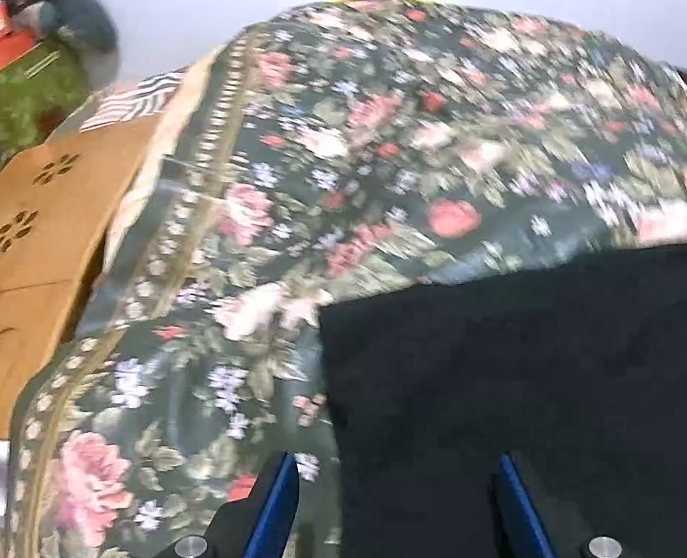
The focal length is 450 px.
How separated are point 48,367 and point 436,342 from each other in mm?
254

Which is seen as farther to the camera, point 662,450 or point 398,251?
point 398,251

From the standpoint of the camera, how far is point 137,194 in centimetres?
40.0

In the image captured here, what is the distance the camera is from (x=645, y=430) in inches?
4.55

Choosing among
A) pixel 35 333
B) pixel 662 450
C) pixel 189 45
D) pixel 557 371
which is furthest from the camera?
pixel 189 45

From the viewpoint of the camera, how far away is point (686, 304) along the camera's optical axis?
0.487 ft

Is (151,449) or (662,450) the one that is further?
(151,449)

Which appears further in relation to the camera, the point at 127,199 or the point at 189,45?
the point at 189,45

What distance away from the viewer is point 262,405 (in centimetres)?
20.8

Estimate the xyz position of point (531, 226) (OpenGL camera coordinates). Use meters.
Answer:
(0.099, 0.030, -0.224)

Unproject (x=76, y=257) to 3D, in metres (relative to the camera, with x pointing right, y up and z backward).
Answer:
(-0.276, 0.032, -0.405)

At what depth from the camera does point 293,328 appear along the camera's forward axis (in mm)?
223

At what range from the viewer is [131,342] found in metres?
0.25

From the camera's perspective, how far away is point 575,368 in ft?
0.46

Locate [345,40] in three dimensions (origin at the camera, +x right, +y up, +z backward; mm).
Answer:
(-6, 323, -544)

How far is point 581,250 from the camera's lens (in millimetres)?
206

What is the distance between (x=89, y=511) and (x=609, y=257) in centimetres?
28.4

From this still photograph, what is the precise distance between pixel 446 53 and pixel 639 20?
120.6 centimetres

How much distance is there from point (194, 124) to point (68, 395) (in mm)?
340

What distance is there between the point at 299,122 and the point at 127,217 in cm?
21.8

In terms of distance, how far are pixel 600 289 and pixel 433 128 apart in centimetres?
22.7

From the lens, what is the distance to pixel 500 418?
131 mm

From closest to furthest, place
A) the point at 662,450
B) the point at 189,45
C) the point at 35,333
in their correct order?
the point at 662,450 → the point at 35,333 → the point at 189,45
